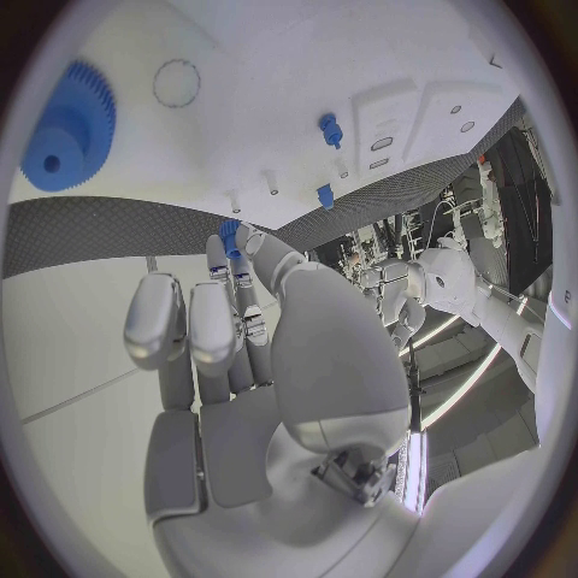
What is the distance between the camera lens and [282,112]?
85mm

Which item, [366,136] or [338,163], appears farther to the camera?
[338,163]

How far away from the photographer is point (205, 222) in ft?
0.636

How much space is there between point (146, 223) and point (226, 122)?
5.07 inches

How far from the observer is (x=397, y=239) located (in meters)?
0.626

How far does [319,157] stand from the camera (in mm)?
141

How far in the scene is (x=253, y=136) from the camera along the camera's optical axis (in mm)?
97

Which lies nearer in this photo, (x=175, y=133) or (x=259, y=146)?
(x=175, y=133)

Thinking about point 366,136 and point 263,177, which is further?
point 263,177

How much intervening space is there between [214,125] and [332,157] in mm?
120

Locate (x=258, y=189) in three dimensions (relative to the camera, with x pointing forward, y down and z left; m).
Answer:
(0.167, -0.089, 0.028)

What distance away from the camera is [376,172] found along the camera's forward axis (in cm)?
17.7

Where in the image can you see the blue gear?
(68, 127)

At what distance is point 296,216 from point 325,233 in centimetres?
23.6

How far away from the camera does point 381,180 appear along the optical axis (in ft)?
0.720

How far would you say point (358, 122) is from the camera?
95mm

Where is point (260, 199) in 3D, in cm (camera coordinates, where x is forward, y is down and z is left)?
(18.9, -9.0, 2.8)

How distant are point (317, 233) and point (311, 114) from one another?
0.383m
